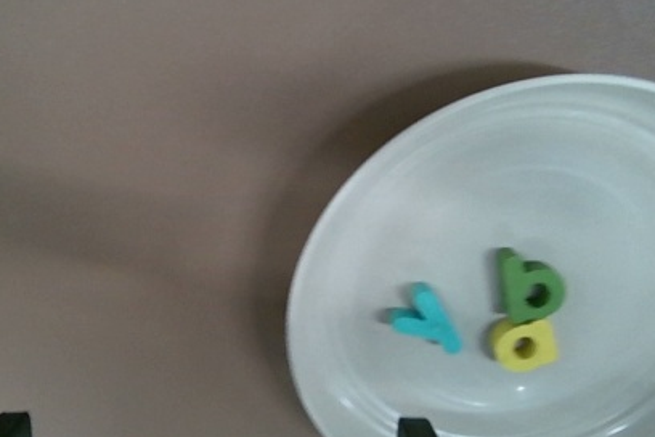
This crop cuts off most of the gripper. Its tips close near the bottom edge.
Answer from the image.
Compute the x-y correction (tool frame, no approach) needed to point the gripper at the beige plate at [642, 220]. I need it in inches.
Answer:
right 6.5, then up 1.7
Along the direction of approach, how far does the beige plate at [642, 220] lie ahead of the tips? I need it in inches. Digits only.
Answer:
3.5
